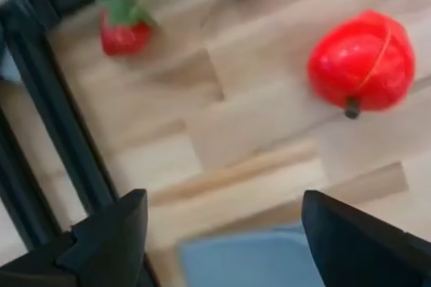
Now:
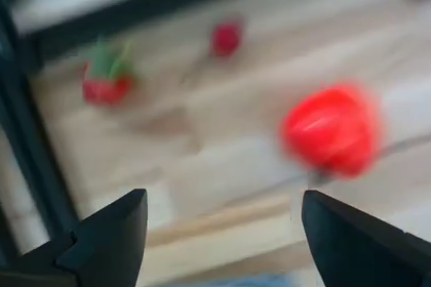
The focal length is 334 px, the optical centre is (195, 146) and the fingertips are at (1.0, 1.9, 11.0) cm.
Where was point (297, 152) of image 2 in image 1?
[325, 90]
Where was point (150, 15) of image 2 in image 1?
out of view
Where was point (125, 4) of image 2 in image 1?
out of view
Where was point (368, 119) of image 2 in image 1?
[400, 47]
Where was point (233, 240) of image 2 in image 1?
[263, 188]
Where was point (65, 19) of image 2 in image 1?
out of view
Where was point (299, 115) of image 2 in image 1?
[325, 49]
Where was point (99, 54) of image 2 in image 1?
[116, 1]
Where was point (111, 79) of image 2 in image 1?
[129, 28]
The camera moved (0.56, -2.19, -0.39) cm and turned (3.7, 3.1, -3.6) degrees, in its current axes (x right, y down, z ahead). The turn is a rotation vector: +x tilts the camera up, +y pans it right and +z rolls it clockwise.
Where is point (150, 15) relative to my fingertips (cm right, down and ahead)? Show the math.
Match in image 1: out of view, so can't triangulate
Depth by eye: about 21.9 cm
Right of the camera = (x - centre x) * depth / focal length = (150 - 195) * 21.9 / 334 = -3.0 cm
Down from the camera = (y - centre y) * depth / focal length = (15 - 146) * 21.9 / 334 = -8.6 cm
Offset = (right, down, depth) - fingertips = (-3.0, -8.6, 21.9) - (1.0, 1.9, 11.0) = (-4.0, -10.5, 10.9) cm
Between the fingers? no
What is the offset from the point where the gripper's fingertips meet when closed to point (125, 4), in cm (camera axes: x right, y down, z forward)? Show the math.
Match in image 1: out of view, so can't triangulate
Depth by eye: about 21.7 cm
Right of the camera = (x - centre x) * depth / focal length = (125 - 195) * 21.7 / 334 = -4.5 cm
Down from the camera = (y - centre y) * depth / focal length = (4 - 146) * 21.7 / 334 = -9.2 cm
Offset = (right, down, depth) - fingertips = (-4.5, -9.2, 21.7) - (1.0, 1.9, 11.0) = (-5.5, -11.1, 10.7) cm
Between the fingers? no
